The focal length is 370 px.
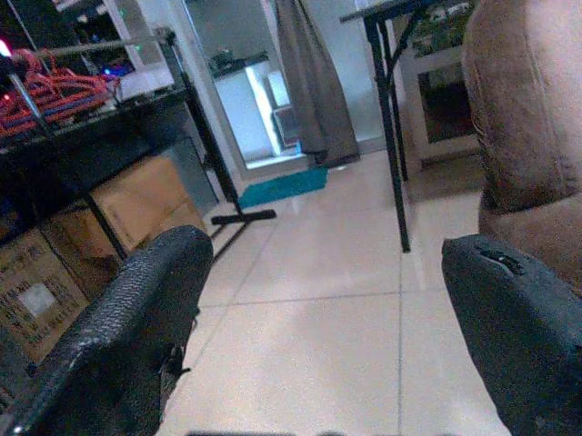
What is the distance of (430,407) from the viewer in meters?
0.705

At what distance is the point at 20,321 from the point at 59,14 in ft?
3.138

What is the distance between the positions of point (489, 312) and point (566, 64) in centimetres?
61.2

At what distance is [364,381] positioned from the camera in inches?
31.37

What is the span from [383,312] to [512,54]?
2.122 feet

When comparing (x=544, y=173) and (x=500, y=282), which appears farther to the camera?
(x=544, y=173)

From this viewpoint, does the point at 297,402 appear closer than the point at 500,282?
No

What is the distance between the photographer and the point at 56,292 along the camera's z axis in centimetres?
126.9

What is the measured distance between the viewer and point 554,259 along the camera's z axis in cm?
46.3

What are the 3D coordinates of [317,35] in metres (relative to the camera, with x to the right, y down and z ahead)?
(0.103, -0.798, 1.591)

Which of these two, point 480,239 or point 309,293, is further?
point 309,293

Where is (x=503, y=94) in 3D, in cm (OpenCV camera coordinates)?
(28.9, -17.2, 50.4)

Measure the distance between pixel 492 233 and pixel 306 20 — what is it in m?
1.354

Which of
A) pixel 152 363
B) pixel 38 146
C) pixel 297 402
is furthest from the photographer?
pixel 38 146

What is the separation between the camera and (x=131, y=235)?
129.0 centimetres

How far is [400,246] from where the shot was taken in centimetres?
116.1

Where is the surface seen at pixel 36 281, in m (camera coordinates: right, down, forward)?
(-0.854, 0.205, 1.216)

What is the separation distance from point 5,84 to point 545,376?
1.261 m

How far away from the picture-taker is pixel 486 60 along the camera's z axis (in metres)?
0.524

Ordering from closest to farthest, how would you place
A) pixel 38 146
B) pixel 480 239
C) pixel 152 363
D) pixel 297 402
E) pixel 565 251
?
1. pixel 152 363
2. pixel 480 239
3. pixel 565 251
4. pixel 297 402
5. pixel 38 146

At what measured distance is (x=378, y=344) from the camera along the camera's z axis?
34.14 inches

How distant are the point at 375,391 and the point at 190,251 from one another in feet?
2.612

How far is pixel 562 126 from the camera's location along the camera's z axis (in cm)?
50.4
